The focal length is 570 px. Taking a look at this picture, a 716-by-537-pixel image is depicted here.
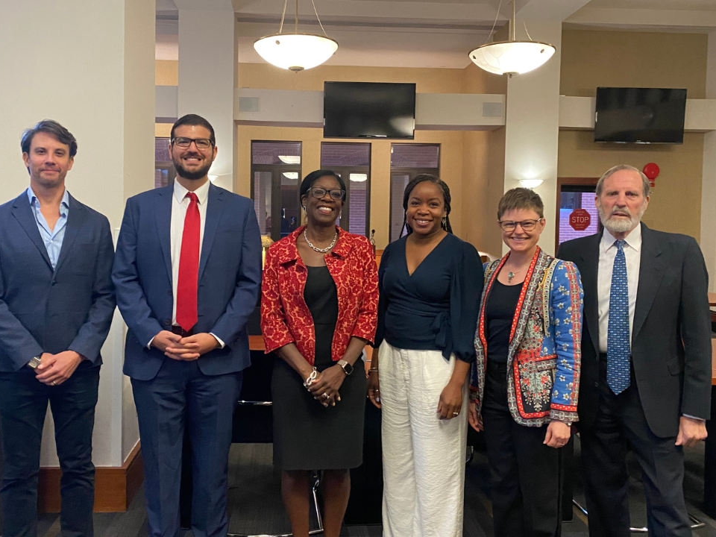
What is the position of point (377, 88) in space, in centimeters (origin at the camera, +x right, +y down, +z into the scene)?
(30, -279, 880)

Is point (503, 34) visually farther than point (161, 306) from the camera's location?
Yes

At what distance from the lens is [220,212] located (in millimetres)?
2250

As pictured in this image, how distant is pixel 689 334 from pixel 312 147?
412 inches

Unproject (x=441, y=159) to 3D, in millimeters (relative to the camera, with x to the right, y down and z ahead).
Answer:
(1818, -2372, 12333)

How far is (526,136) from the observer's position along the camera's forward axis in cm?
873

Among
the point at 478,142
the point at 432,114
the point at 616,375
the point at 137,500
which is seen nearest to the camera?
the point at 616,375

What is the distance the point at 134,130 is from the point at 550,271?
7.68 ft

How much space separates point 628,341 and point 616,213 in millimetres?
487

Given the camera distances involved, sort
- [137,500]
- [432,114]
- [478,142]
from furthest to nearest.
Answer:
[478,142] > [432,114] > [137,500]

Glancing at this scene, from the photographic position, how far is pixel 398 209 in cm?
1224

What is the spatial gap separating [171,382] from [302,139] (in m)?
10.2

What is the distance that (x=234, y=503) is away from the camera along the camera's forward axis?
3.15 m

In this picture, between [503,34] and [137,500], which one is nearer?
[137,500]

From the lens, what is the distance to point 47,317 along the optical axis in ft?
7.33

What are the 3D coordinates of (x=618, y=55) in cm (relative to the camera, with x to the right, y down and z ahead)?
(429, -350, 940)

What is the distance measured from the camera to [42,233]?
2.28 m

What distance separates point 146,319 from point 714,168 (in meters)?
9.90

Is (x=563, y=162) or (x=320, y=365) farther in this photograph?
(x=563, y=162)

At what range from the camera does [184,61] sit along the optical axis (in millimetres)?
8220

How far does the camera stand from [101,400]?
301 cm

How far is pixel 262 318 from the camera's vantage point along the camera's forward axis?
225cm

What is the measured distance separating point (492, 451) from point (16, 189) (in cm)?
264
